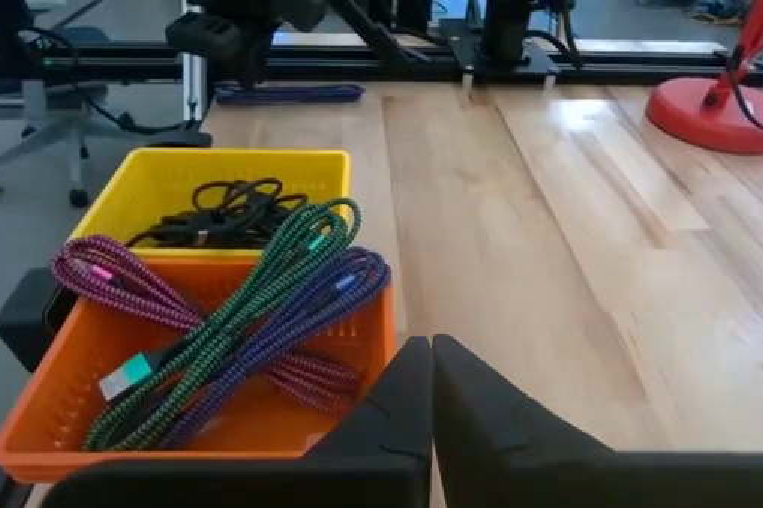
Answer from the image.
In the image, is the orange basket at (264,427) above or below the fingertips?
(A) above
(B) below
(B) below
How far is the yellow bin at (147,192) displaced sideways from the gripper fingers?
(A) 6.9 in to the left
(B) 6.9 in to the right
(A) 6.9 in to the left
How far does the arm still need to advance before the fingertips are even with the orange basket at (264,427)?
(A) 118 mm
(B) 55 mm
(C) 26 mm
(A) 118 mm
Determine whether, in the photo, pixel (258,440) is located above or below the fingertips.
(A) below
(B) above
(A) below
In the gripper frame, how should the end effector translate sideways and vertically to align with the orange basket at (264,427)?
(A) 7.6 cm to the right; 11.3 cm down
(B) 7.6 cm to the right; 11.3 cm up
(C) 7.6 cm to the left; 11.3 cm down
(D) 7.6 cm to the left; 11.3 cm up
(C) 7.6 cm to the left; 11.3 cm down
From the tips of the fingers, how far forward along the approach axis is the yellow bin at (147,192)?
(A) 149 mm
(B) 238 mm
(B) 238 mm
